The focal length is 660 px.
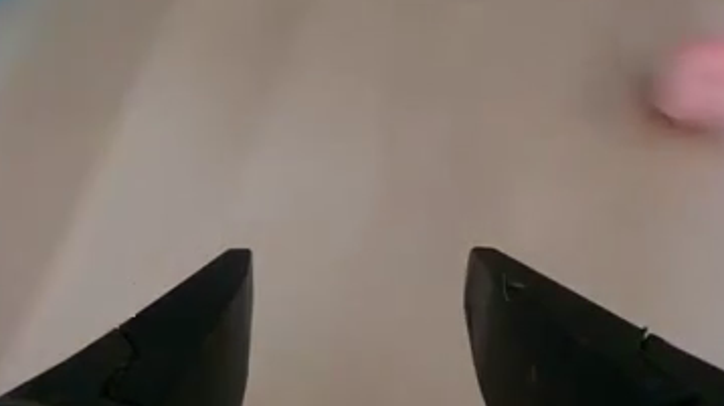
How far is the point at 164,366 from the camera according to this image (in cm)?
6.6

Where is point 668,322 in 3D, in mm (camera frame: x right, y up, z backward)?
(99, -38, -224)

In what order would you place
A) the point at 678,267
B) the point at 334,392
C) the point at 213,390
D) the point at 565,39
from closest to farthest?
1. the point at 213,390
2. the point at 334,392
3. the point at 678,267
4. the point at 565,39

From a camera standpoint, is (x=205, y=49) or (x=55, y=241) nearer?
(x=55, y=241)

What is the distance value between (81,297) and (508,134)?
0.16m

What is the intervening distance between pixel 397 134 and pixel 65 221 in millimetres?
118

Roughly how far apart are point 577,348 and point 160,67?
0.20m

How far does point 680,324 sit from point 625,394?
0.581ft

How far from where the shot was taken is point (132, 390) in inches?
2.43

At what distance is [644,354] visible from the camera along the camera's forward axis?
0.07m

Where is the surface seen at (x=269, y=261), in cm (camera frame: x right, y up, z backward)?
(-3.1, -1.9, -21.7)

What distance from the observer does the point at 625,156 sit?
0.785 ft

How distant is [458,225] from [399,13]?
3.32 inches

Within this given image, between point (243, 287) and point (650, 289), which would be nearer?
point (243, 287)

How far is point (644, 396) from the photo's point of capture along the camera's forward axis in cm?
6.5

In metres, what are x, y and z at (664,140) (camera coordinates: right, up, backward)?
(0.107, 0.023, -0.242)

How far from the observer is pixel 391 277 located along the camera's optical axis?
0.720ft

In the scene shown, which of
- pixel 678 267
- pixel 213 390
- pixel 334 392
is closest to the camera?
pixel 213 390

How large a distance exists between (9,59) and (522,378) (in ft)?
0.72

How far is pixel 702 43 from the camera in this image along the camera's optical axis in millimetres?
226

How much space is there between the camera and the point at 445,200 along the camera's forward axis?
0.23 meters

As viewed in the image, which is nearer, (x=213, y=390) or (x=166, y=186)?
(x=213, y=390)

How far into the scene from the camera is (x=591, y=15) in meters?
0.26
